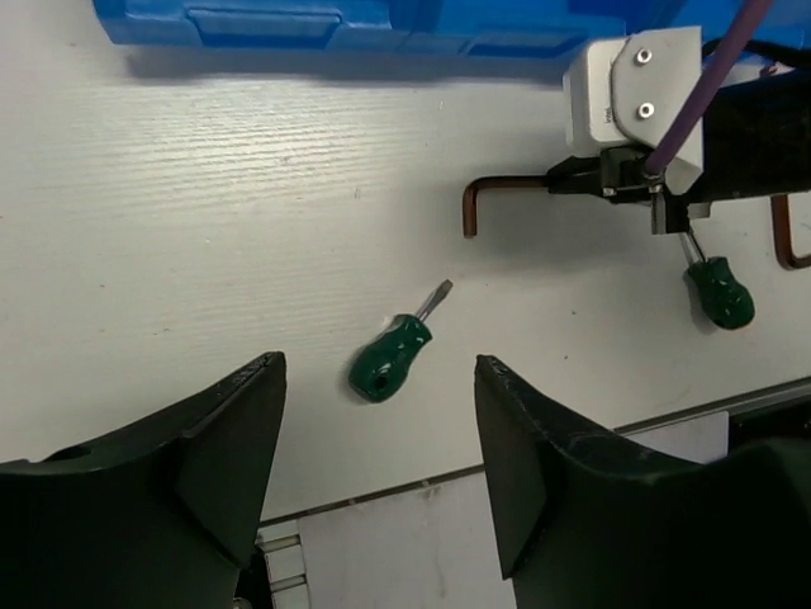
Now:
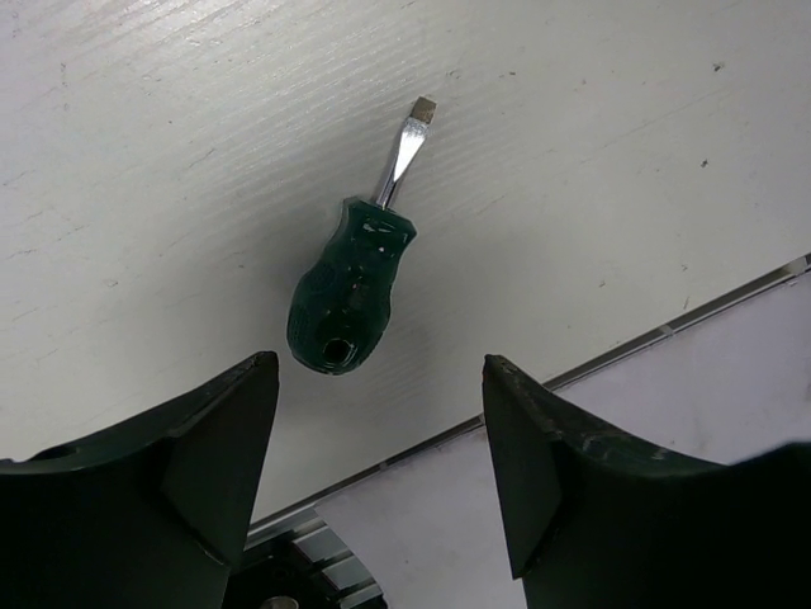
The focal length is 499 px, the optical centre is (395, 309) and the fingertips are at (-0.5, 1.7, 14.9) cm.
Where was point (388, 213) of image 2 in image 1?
[422, 323]
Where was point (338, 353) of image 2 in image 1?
[381, 384]
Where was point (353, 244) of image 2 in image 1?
[406, 331]
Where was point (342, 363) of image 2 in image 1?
[381, 391]
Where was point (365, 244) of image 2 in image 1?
[411, 333]
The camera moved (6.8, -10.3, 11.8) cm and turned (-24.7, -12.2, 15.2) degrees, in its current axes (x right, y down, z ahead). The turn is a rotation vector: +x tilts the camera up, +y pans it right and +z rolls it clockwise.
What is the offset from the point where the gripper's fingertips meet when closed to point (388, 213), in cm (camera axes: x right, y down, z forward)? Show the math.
Match in image 1: (422, 323)
Lens distortion: small
Corrected for the turn = (422, 323) rotated by (24.7, 12.2, -15.2) degrees = (511, 70)
Shift in y = 70 − 213 = -143 px
Pixels from centre = 70 − 309 = -239 px
Depth = (focal length × move down − pixels from centre × move ahead) ÷ shift = (499 × (-10.3) − (-239) × 11.8) ÷ (-143) = (-5139.7 − (-2820.2)) ÷ (-143) = -2319.5 ÷ (-143) = 16.2 cm
Right of the camera = (x − centre x) × depth ÷ focal length = (388 − 395) × 16.2 ÷ 499 = -0.2 cm
Down from the camera = (y − centre y) × depth ÷ focal length = (213 − 309) × 16.2 ÷ 499 = -3.1 cm
Offset = (right, down, depth) − fingertips = (-0.2, -3.1, 16.2) − (-0.5, 1.7, 14.9) = (0.3, -4.8, 1.3) cm
Between the fingers? no
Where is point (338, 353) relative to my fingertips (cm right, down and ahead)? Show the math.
Match in image 1: (381, 384)
Lens distortion: small
Corrected for the turn = (381, 384) rotated by (24.7, 12.2, -15.2) degrees = (481, 152)
Shift in y = 152 − 353 = -201 px
Pixels from centre = 152 − 309 = -157 px
Depth = (focal length × move down − pixels from centre × move ahead) ÷ shift = (499 × (-10.3) − (-157) × 11.8) ÷ (-201) = (-5139.7 − (-1852.6)) ÷ (-201) = -3287.1 ÷ (-201) = 16.4 cm
Right of the camera = (x − centre x) × depth ÷ focal length = (338 − 395) × 16.4 ÷ 499 = -1.9 cm
Down from the camera = (y − centre y) × depth ÷ focal length = (353 − 309) × 16.4 ÷ 499 = 1.4 cm
Offset = (right, down, depth) − fingertips = (-1.9, 1.4, 16.4) − (-0.5, 1.7, 14.9) = (-1.4, -0.3, 1.5) cm
Between the fingers? maybe
